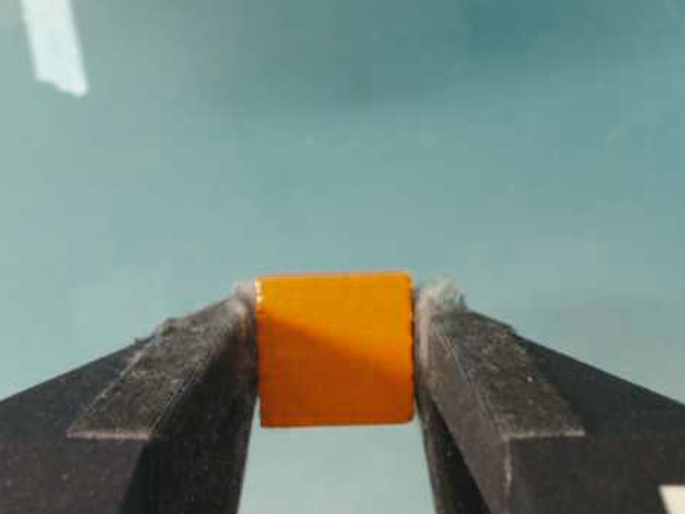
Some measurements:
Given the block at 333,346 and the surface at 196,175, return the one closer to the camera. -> the block at 333,346
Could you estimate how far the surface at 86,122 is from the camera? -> around 24.5cm
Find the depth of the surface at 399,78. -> around 24.1cm
